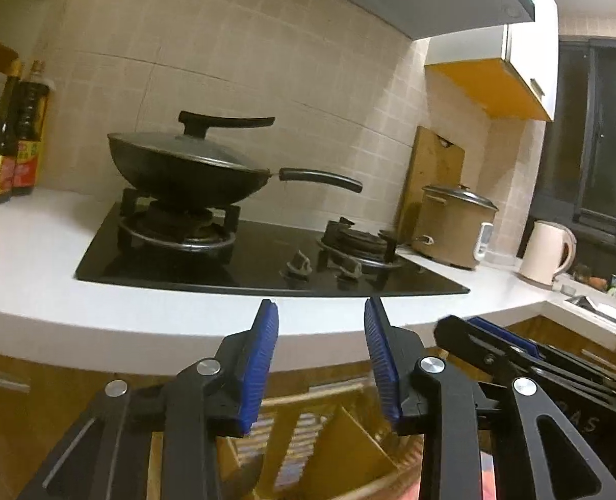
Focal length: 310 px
As the crow flies, the surface at 74,309 to the surface at 237,294 is 7.9in.
Between the surface at 224,10 and the surface at 227,368, the one closer to the camera is the surface at 227,368.
Of the surface at 74,309 and the surface at 560,75, the one farther from the camera is the surface at 560,75.
The surface at 560,75 and the surface at 224,10 are 74.1in apart.
Between the surface at 95,105 and the surface at 237,294, the greater distance from the camera belongs to the surface at 95,105.
